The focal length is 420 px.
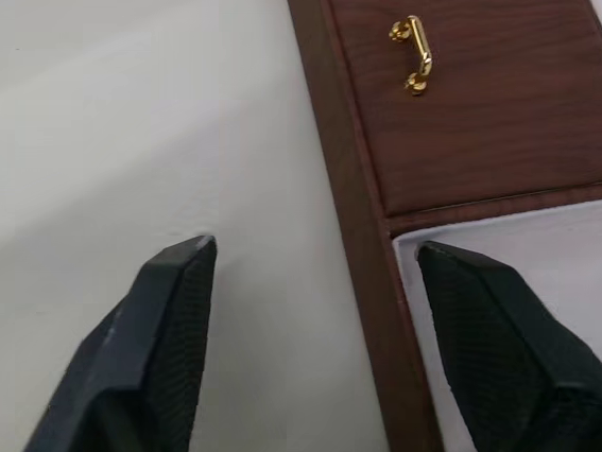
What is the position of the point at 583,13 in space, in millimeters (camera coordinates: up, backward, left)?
(61, -118, -81)

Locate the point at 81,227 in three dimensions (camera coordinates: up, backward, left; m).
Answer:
(-0.001, -0.105, 0.057)

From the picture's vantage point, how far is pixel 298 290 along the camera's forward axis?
110mm

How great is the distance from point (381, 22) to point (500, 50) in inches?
1.29

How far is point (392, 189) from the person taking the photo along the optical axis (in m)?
0.093

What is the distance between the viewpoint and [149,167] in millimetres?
112

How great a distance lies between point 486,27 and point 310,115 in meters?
0.053

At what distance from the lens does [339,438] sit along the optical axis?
0.100 m

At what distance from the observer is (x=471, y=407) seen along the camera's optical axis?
0.278ft

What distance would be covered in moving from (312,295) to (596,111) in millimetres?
89

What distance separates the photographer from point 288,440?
0.319 feet

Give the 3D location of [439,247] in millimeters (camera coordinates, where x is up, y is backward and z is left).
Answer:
(-6, -105, -35)

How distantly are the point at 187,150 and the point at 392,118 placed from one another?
0.185ft

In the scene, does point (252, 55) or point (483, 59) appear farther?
point (252, 55)

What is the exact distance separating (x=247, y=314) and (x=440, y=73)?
77 mm

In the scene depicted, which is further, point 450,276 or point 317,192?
point 317,192

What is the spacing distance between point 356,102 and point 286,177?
3.1 centimetres

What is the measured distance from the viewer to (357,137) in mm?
95

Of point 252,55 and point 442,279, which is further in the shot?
point 252,55

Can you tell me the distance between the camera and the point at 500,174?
9.8 cm

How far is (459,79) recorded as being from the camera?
104 millimetres
